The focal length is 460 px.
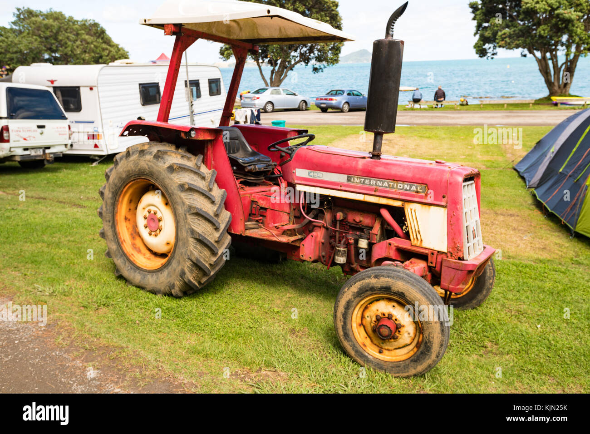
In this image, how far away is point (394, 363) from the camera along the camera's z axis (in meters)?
3.27

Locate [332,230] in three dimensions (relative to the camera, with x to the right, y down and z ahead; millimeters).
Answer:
(341, 121, 4129)

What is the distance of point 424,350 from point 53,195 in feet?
24.8

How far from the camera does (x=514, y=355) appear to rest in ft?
11.9

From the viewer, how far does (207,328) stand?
12.6 ft

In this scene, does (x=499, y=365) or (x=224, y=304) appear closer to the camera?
(x=499, y=365)

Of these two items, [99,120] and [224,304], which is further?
[99,120]

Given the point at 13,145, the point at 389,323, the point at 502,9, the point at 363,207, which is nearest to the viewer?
the point at 389,323

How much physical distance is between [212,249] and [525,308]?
303 cm

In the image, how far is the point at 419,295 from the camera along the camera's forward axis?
3104mm

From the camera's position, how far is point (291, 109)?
27.2 metres

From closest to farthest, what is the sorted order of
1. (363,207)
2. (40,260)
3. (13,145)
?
(363,207) → (40,260) → (13,145)

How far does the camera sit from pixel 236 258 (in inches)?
222

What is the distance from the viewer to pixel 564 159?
8180 millimetres

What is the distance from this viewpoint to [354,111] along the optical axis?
26844 mm

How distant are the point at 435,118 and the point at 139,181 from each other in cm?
1846

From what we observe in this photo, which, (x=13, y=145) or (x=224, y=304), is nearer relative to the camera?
(x=224, y=304)

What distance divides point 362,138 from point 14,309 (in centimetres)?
1230

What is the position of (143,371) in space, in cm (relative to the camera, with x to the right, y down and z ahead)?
(-107, 109, 325)

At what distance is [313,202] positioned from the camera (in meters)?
4.18

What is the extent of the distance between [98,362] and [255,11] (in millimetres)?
2913

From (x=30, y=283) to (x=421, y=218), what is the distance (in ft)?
12.5

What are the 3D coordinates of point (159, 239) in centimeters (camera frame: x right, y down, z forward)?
(-134, 22, 452)
